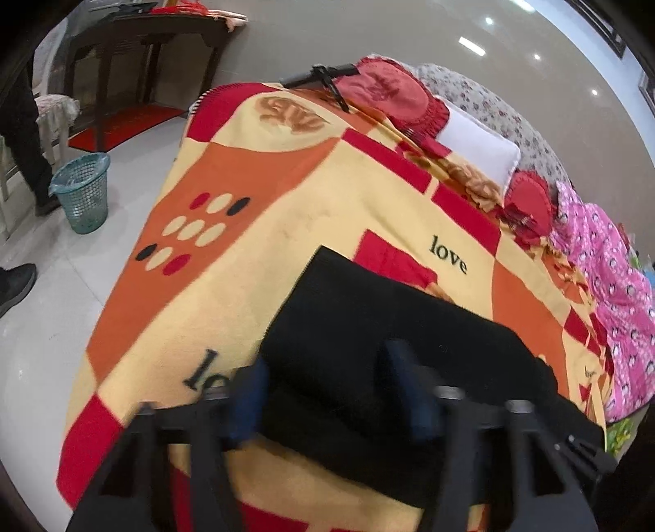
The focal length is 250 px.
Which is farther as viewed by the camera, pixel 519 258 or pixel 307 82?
pixel 307 82

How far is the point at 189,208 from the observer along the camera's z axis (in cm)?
31.7

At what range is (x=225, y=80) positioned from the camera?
3.801ft

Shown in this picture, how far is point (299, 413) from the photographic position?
0.125 m

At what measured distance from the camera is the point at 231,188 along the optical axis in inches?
12.91

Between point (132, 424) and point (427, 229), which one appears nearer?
point (132, 424)

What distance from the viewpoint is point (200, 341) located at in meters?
0.140

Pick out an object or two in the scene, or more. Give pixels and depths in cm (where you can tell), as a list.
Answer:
- teal basket (82, 192)
- black tripod (323, 77): 57.1 cm
- pink quilt (605, 286)
- white pillow (479, 145): 71.0 cm

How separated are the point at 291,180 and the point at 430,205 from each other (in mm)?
185

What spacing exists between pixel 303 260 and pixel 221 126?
0.400m

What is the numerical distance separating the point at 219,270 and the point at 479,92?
117.0 centimetres

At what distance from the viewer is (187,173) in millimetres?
367

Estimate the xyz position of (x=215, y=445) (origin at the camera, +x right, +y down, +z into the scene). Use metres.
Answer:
(-0.031, 0.044, 0.054)

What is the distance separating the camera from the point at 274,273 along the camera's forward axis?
187 millimetres

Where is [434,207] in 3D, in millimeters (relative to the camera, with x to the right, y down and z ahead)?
(144, -102, 321)

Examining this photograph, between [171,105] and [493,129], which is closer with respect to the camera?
[493,129]

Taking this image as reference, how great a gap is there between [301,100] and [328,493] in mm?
717

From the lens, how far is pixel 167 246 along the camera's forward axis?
0.268m
